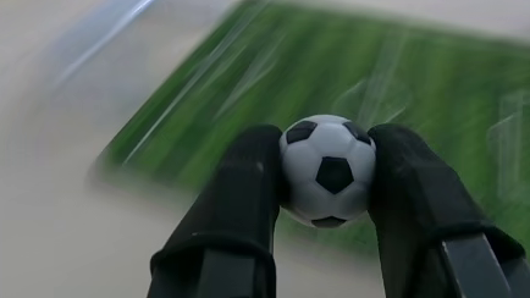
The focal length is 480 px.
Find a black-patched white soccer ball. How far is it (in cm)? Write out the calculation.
Pixel: (327, 170)
Edges: (324, 115), (335, 227)
Size in the image = √((335 - 324)² + (227 - 115)²) = 113 px
Actual size ≈ 2.1 cm
Distance from the camera = focal length × actual size / size in the image = 480 × 2.1 / 113 = 8.9 cm
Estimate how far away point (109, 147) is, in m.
0.251
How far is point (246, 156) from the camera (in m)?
0.081
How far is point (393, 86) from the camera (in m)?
0.286
